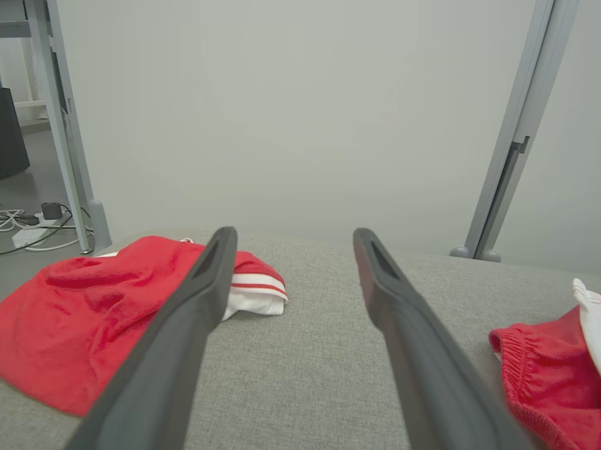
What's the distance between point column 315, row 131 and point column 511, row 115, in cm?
Estimated: 38.3 cm.
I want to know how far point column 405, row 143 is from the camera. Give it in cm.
I'd estimate 62.9 cm.
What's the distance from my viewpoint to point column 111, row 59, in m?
About 0.664 m from the camera.
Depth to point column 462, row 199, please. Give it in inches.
Estimated at 25.9 in.
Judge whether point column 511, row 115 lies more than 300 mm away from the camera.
yes
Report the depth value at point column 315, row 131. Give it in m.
Depth: 0.652 m.
